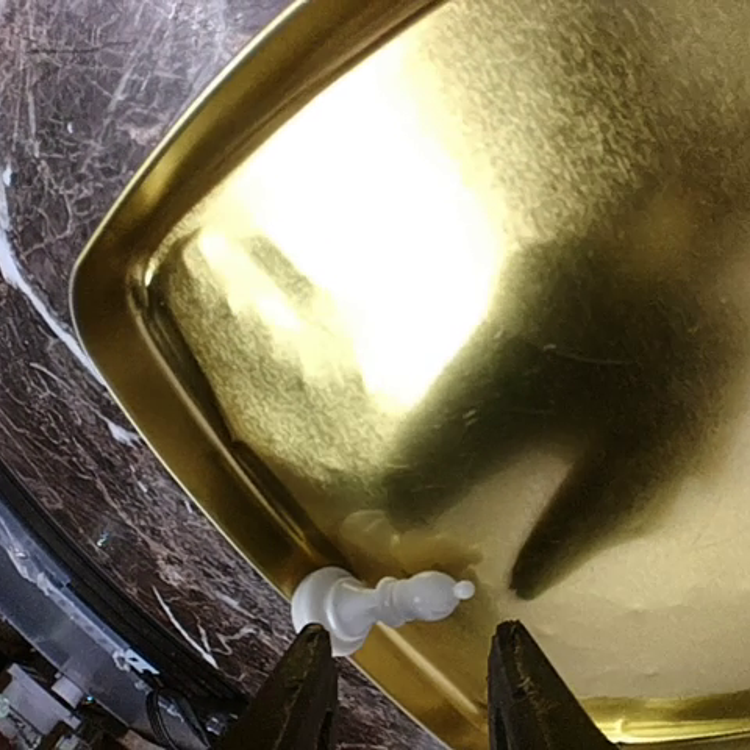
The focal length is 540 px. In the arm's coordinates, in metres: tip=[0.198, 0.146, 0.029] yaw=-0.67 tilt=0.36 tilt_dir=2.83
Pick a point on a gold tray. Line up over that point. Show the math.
Gold tray: at (527, 297)
Where the gripper would land: (422, 625)
Offset right in the image ≈ 0.010 m
Offset up in the image ≈ 0.066 m
Image right, in the arm's axes = (cos(yaw), sin(yaw)) = (cos(-0.67), sin(-0.67)) = (0.784, -0.621)
Image up, in the arm's axes = (-sin(yaw), cos(yaw)) = (0.621, 0.784)
Move = offset right × image right + offset up × image up = 0.010 × (0.784, -0.621) + 0.066 × (0.621, 0.784) = (0.049, 0.046) m
Target = tip + move = (0.198, 0.146) + (0.049, 0.046) = (0.247, 0.192) m
Length of the move = √(0.049² + 0.046²) = 0.067 m
Lined up before moving (within 0.02 m)? 0.067 ≥ 0.02, so no
